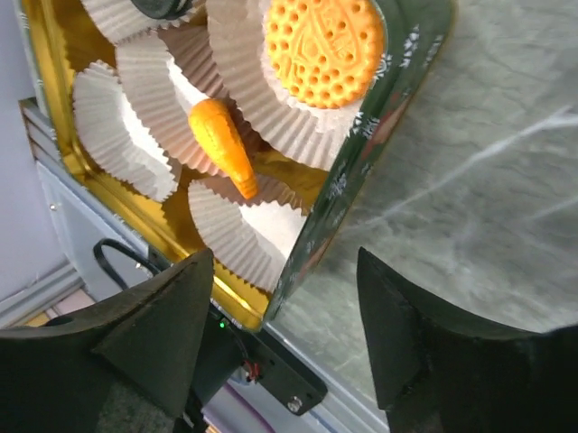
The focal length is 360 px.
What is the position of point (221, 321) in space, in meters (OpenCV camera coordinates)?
(-0.062, 0.089, 0.297)

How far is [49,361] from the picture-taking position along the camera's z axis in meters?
0.052

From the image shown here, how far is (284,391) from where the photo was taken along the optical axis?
314 millimetres

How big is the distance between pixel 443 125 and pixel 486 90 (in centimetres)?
1.9

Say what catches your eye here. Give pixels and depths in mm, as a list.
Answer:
- fish-shaped cookie (221, 143): 153 mm

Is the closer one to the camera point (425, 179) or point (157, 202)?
point (425, 179)

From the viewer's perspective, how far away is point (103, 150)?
235mm

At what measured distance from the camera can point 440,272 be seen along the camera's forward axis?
0.552 feet

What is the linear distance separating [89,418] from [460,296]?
0.155m

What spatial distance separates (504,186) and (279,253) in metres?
0.128

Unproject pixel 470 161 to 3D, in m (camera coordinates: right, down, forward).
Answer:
(0.067, -0.021, 0.135)

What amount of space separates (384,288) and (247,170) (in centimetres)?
7.8

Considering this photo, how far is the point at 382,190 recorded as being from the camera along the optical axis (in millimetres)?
164

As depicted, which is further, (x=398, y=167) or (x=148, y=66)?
(x=148, y=66)

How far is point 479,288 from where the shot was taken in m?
0.160

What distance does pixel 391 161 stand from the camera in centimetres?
15.4

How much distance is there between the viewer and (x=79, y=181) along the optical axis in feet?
0.744

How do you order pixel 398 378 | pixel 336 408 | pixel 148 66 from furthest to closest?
pixel 336 408 → pixel 148 66 → pixel 398 378
